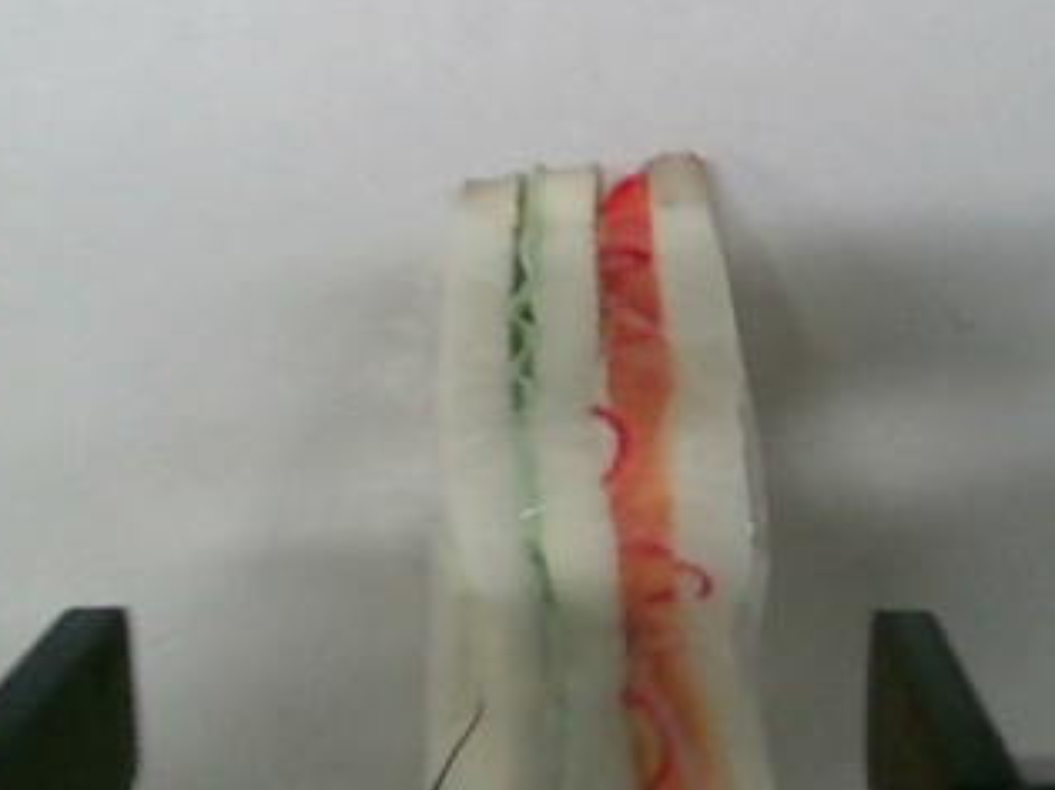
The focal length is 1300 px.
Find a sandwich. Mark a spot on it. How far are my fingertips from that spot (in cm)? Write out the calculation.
Where the fingertips would meet: pixel (512, 634), depth ≈ 16.3 cm
Sandwich: pixel (601, 570), depth ≈ 17.3 cm
Ahead = object depth - fingertip depth = 17.3 - 16.3 = 1.0 cm
Right of the fingertips ≈ 1.1 cm
Down from the fingertips ≈ -0.5 cm
Distance = sqrt(ahead^2 + right^2 + down^2) = sqrt(1.0^2 + 1.1^2 + (-0.5)^2) = 1.6 cm
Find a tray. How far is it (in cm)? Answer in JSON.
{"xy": [31, 235], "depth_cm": 24.8}
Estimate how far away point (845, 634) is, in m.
0.264
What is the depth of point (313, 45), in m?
0.247
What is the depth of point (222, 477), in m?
0.254
